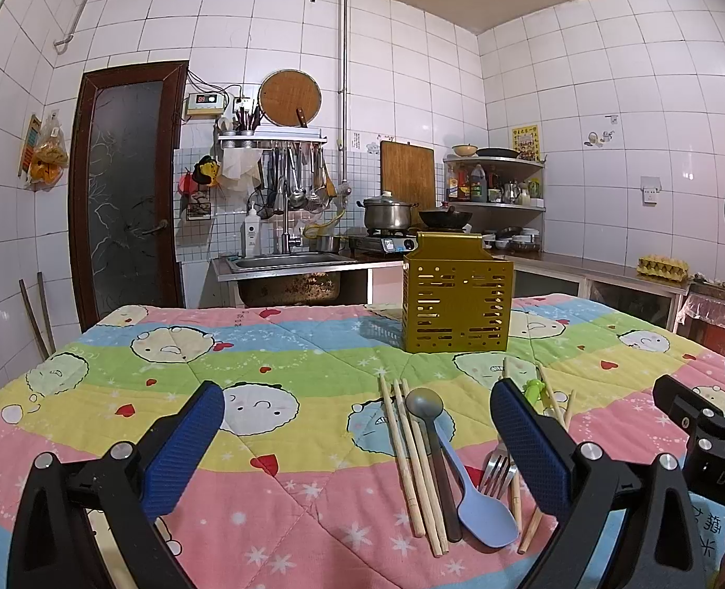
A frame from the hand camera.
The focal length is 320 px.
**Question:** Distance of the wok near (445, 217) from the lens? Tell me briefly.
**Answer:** Roughly 172.9 cm from the viewpoint.

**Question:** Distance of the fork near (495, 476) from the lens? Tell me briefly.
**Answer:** Roughly 19.6 cm from the viewpoint.

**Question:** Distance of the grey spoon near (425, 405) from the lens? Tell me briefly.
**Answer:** Roughly 27.9 cm from the viewpoint.

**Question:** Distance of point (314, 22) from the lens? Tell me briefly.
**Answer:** Roughly 150.0 cm from the viewpoint.

